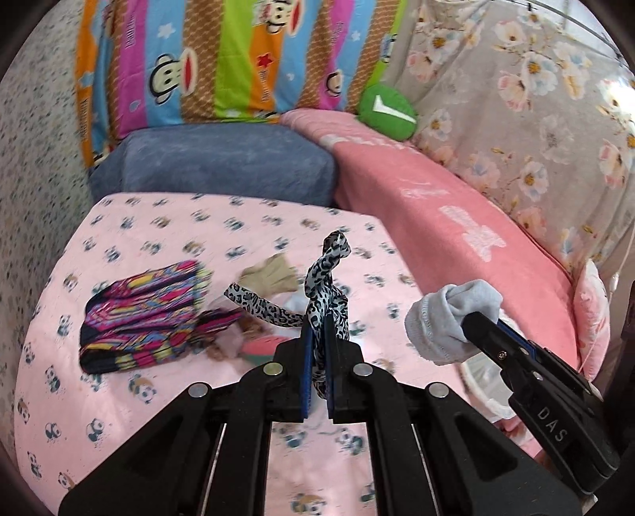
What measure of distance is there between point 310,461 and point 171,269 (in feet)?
1.008

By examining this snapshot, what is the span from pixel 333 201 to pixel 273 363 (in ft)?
2.985

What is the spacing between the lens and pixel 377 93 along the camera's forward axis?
1.105 m

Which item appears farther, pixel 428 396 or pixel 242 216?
pixel 242 216

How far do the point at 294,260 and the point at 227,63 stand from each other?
80.6 cm

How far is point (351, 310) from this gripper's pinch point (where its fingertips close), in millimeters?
238

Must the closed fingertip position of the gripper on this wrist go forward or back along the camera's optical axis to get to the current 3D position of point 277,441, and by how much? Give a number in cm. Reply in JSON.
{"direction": "forward", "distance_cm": 7.1}

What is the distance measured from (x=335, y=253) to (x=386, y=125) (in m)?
1.318

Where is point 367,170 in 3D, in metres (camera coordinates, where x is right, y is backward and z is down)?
(0.158, -0.743, -0.280)

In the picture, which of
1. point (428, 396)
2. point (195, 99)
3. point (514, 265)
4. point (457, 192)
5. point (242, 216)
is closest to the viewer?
point (428, 396)

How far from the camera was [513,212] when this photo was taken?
2.912ft

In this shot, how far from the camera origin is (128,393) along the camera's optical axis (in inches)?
6.98

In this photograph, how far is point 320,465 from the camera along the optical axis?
19.0 cm

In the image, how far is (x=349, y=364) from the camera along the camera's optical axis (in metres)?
0.082

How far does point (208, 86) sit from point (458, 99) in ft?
3.769

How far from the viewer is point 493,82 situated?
2.282 feet

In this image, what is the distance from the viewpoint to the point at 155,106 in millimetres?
601

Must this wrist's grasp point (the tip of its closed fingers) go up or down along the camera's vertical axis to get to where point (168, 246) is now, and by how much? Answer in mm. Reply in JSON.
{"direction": "up", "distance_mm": 53}

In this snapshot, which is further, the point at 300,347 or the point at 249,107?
the point at 249,107

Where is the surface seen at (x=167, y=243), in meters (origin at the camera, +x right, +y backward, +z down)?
(-0.248, -0.346, -0.023)

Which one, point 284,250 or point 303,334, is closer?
point 303,334

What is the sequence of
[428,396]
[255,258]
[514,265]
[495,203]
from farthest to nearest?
[495,203], [514,265], [255,258], [428,396]

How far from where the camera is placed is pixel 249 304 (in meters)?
0.148

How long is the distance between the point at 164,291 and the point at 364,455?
32.5 cm

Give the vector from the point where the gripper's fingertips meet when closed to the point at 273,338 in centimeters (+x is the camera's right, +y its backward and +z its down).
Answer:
(-4.6, -10.9, 4.8)

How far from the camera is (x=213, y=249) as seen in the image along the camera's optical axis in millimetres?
368

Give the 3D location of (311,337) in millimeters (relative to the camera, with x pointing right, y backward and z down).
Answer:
(-3, -101, 34)
